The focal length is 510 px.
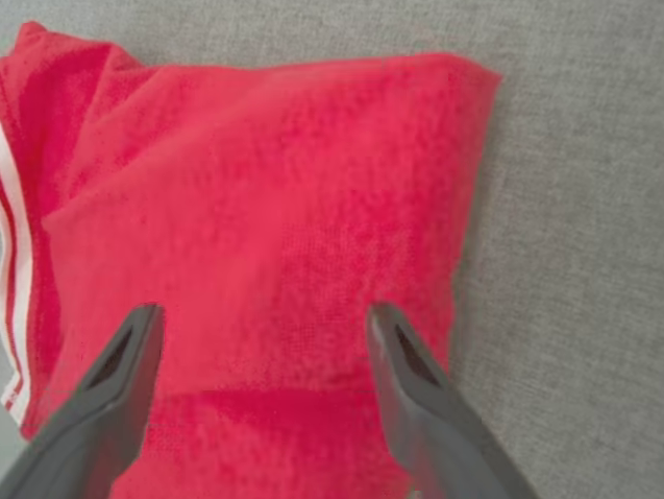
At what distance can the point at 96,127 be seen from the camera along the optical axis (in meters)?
0.189

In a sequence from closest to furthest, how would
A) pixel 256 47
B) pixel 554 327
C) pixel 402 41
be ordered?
pixel 554 327, pixel 402 41, pixel 256 47

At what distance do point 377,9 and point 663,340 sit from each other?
11.8cm

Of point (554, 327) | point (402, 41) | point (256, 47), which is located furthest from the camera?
point (256, 47)

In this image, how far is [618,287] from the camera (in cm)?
12.2

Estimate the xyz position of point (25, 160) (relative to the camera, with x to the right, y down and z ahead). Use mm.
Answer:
(-131, -38, 205)

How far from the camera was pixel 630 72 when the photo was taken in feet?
0.410

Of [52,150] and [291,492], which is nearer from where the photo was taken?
[291,492]

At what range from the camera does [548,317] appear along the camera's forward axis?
0.129 meters

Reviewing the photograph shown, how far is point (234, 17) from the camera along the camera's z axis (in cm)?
19.0

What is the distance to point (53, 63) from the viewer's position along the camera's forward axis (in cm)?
19.2

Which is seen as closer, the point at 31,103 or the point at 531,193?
the point at 531,193

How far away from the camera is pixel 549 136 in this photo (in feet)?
0.433

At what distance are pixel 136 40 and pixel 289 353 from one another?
0.162 metres

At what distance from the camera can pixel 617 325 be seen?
122 mm

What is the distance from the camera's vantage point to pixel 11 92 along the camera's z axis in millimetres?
196

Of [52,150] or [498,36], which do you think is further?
[52,150]

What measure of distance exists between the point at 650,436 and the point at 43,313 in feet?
0.719

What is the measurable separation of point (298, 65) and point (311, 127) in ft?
0.090

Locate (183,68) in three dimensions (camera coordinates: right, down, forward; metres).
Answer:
(-0.052, -0.064, 0.176)

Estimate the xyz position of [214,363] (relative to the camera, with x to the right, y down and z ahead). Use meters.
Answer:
(-0.036, 0.035, 0.152)

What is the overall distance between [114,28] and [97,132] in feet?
0.236
